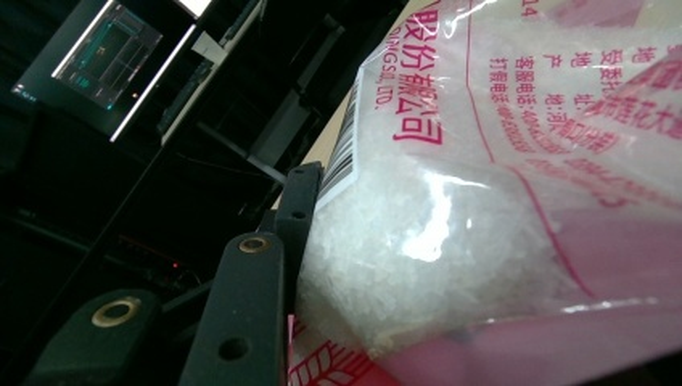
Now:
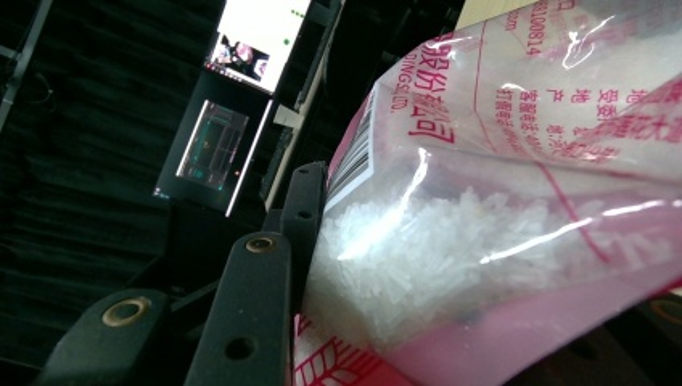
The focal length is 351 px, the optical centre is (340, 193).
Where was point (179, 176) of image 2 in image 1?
[55, 78]
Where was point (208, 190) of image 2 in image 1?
[92, 105]
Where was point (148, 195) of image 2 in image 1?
[6, 90]
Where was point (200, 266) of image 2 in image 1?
[64, 191]
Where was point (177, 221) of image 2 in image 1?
[42, 132]
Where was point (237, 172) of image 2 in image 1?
[135, 95]
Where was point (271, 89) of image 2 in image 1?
[196, 12]
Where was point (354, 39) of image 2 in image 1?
out of view
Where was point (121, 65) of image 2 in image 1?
out of view
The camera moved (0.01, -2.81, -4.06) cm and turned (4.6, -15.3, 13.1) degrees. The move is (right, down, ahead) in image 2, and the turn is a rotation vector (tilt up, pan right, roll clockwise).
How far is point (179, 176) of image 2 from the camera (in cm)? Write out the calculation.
Same point in image 1: (55, 78)
Lens distortion: small
Corrected for the turn = (55, 78) rotated by (-4.6, 15.3, -13.1) degrees = (176, 170)
Shift in y = 170 - 176 = -6 px, too small to triangulate
Depth by eye: about 166.5 cm
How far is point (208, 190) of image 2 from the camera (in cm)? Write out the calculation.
Same point in image 1: (92, 105)
Lens distortion: small
Corrected for the turn = (92, 105) rotated by (-4.6, 15.3, -13.1) degrees = (206, 184)
Shift in y = 184 - 190 = -6 px, too small to triangulate
Depth by eye: about 168.2 cm
